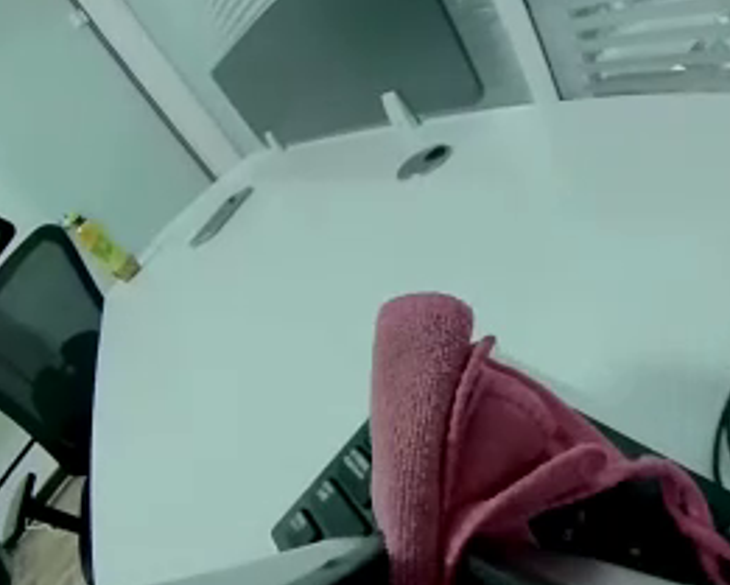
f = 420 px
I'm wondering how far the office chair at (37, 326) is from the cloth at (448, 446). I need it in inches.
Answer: From the cloth at (448, 446) to the office chair at (37, 326) it is 53.0in.
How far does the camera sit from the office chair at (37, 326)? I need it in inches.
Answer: Seen from the camera, the office chair at (37, 326) lies at a depth of 41.7in.
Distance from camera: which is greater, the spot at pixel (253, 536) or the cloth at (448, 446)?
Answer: In terms of distance to the camera, between the spot at pixel (253, 536) and the cloth at (448, 446) the larger belongs to the spot at pixel (253, 536).
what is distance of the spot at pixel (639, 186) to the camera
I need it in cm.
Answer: In camera coordinates, the spot at pixel (639, 186) has a depth of 23.4cm.
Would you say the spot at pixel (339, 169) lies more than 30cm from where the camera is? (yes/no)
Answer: Yes.
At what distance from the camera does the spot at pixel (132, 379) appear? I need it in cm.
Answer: The camera is separated from the spot at pixel (132, 379) by 49.8cm.
